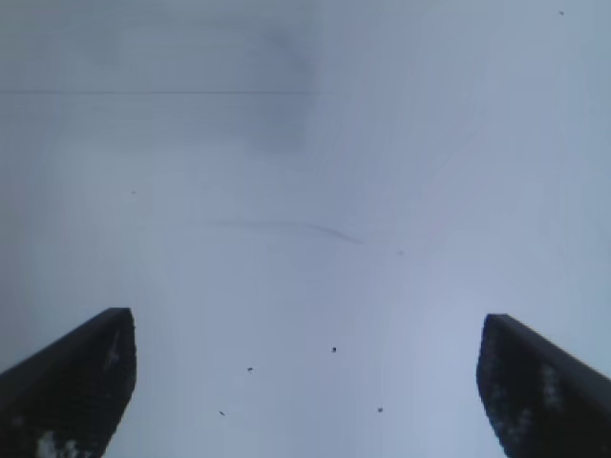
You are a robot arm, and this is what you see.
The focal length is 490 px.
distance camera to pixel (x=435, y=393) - 26.8 cm
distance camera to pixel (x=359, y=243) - 26.0 cm
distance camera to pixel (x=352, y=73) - 25.3 cm
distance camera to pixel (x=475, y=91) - 25.5 cm
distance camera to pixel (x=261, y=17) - 25.0 cm
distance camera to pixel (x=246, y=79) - 25.2 cm
